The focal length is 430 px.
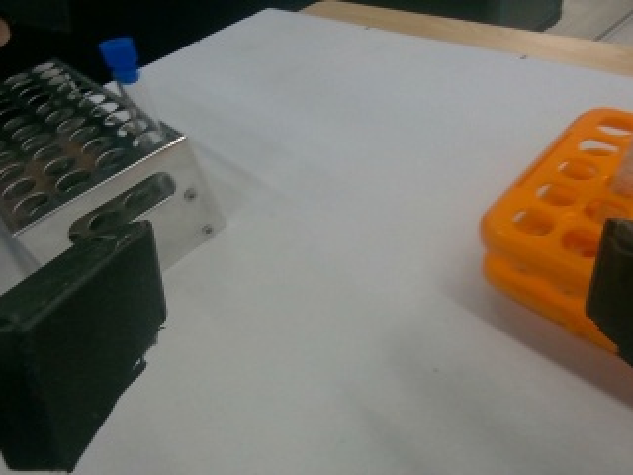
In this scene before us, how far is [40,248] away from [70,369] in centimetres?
20.3

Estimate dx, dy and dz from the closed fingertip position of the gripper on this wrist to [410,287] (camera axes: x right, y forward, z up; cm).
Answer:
(3.6, 12.4, -2.1)

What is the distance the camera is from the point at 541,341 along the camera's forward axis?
19.7cm

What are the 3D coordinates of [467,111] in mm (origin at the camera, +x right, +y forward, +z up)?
(125, 345, 103)

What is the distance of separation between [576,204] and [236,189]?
23.1 centimetres

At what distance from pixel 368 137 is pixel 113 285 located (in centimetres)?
30.3

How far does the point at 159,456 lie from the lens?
19.8 cm

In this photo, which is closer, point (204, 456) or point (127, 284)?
point (127, 284)

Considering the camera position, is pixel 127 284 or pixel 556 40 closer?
pixel 127 284

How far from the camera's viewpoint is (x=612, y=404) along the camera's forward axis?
0.171 m

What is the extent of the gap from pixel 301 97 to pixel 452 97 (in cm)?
14.2

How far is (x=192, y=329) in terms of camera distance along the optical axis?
0.810ft

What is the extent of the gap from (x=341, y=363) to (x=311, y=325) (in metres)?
0.029

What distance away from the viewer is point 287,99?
1.380ft

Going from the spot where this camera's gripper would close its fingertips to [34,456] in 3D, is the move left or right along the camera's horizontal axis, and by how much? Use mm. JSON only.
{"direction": "left", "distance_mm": 53}

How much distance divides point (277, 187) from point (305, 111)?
4.25 inches

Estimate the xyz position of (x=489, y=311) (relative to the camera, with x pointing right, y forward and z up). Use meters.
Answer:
(0.089, 0.214, -0.038)

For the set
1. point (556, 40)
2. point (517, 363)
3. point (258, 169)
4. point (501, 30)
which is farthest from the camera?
point (501, 30)

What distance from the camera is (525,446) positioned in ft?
0.551

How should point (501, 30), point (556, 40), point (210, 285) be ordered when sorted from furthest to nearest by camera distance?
point (501, 30), point (556, 40), point (210, 285)

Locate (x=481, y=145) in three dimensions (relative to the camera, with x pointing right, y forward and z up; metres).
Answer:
(0.123, 0.311, 0.068)

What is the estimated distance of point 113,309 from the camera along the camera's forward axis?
6.9cm

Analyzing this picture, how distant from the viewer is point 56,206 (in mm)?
227

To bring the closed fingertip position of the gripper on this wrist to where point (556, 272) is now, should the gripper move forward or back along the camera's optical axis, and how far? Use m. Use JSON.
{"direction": "forward", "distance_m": 0.060}

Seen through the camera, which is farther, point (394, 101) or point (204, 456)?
point (394, 101)

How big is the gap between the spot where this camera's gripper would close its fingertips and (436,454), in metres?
0.109

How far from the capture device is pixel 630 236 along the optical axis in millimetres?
70
